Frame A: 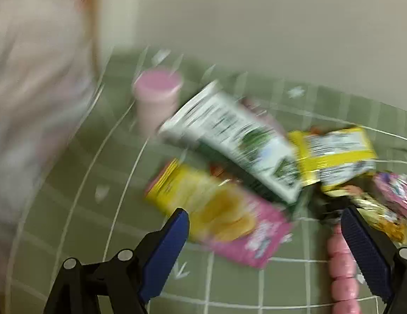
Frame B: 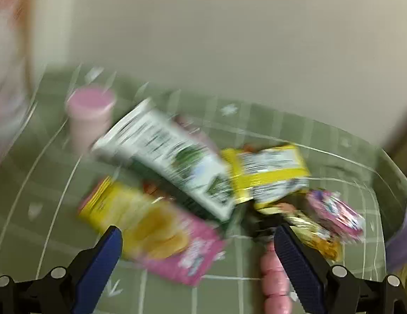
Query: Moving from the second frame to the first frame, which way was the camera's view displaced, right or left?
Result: left
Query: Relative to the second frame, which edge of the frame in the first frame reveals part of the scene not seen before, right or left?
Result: left
